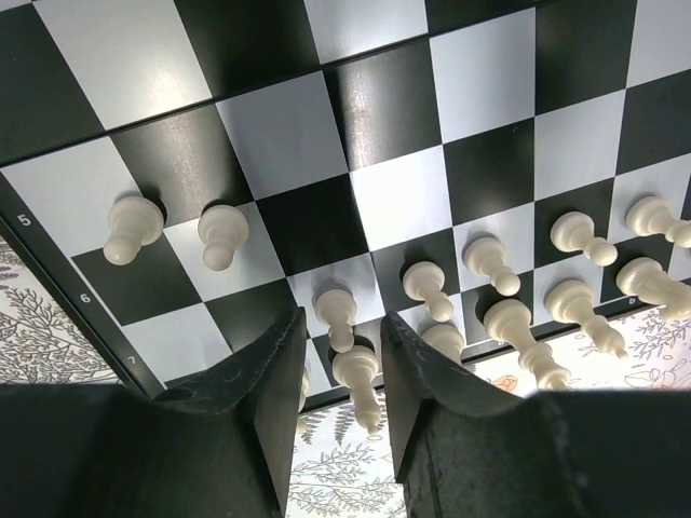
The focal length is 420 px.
From the viewpoint of this photo, the spot at (371,202) is 5.6 in away.
Between the board at (400,194) and the spot at (231,363), the object deeper in the scene is the board at (400,194).
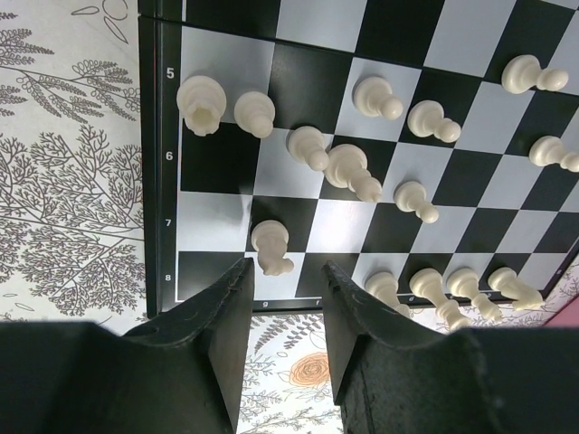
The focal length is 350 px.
From the viewpoint of this photo, the spot at (32,238) is 6.5 in away.
Between the spot at (185,33) and the board at (217,162), the object deeper in the scene is the board at (217,162).
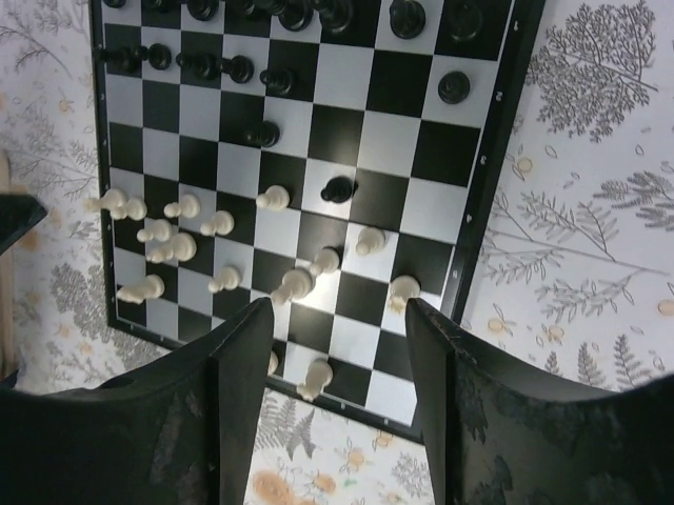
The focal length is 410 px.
From the viewpoint of this photo, the spot at (462,344) is 3.8 in away.
